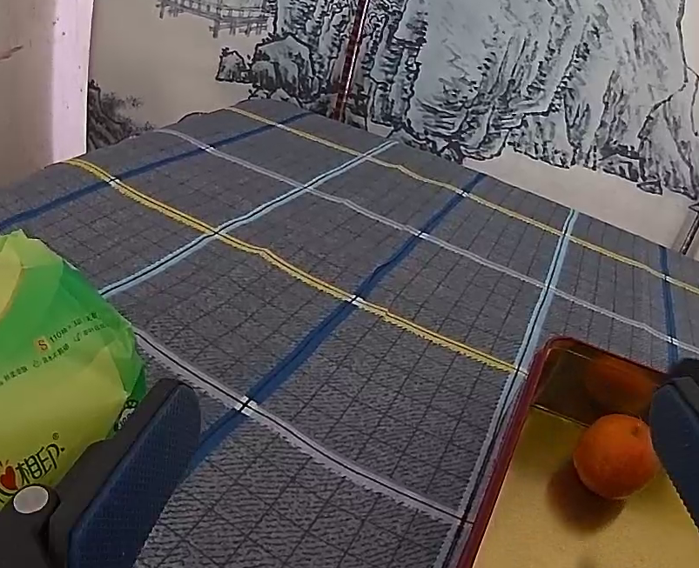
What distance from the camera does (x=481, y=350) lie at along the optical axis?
0.298m

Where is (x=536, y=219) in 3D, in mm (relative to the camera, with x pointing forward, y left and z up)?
(472, -172, 58)

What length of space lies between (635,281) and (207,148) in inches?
15.36

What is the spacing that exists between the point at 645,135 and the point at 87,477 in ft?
2.142

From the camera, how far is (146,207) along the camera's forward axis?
0.353 m

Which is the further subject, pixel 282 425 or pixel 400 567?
pixel 282 425

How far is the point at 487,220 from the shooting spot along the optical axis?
44.9 centimetres

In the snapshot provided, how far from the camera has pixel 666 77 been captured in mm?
511

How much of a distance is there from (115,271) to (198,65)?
1.785 feet

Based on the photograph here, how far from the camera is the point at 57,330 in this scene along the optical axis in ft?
0.570

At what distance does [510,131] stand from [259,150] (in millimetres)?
319

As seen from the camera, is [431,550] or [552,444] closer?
[431,550]

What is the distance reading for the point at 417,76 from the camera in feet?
2.048

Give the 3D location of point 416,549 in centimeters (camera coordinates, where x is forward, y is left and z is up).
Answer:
(18.8, -2.2, -10.3)

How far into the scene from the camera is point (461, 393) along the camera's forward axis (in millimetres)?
267

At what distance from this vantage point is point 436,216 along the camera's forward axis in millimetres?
436

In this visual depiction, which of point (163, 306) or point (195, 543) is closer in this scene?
point (195, 543)

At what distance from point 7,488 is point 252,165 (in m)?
0.351

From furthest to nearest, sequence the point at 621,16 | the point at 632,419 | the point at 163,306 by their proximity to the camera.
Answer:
the point at 621,16, the point at 163,306, the point at 632,419

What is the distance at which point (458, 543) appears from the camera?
0.634 ft

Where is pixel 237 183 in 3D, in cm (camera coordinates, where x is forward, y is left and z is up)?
(41.2, 9.0, 7.8)

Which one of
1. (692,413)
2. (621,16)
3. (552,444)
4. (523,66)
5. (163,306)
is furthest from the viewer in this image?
(523,66)

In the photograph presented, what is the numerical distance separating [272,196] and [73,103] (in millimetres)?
693
